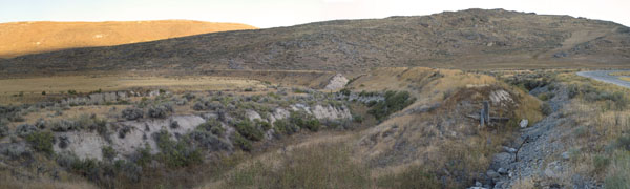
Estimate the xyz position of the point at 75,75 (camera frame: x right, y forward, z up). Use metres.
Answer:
(-36.15, 56.75, 2.93)

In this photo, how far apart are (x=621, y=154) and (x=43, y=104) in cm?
2181

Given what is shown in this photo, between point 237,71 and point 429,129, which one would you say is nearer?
point 429,129

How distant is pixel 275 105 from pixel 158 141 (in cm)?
758

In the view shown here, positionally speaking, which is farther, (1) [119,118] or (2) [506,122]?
(1) [119,118]

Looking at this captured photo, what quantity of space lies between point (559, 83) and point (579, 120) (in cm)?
1133

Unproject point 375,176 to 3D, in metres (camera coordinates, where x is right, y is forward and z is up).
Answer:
(1.43, 8.91, -1.95)

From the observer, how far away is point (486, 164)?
8.73m

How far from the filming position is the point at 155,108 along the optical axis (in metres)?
14.4

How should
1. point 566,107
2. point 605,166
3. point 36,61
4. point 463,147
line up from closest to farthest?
point 605,166 → point 463,147 → point 566,107 → point 36,61

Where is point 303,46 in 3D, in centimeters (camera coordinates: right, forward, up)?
(-224, 7662, 972)

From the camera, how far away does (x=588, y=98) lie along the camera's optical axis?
13102mm

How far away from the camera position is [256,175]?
9023 mm

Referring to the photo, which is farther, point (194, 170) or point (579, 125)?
point (194, 170)

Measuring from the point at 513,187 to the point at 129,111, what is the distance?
502 inches

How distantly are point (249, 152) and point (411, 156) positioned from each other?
22.1 feet

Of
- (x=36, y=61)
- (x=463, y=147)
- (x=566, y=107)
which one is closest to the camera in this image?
(x=463, y=147)

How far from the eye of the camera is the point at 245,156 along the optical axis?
45.1 feet

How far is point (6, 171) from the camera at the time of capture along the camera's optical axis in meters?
8.97

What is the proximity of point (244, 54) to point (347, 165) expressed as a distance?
6712cm

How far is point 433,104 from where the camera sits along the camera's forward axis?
14.0 metres

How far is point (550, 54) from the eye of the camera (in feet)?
227

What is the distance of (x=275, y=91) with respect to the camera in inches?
1131
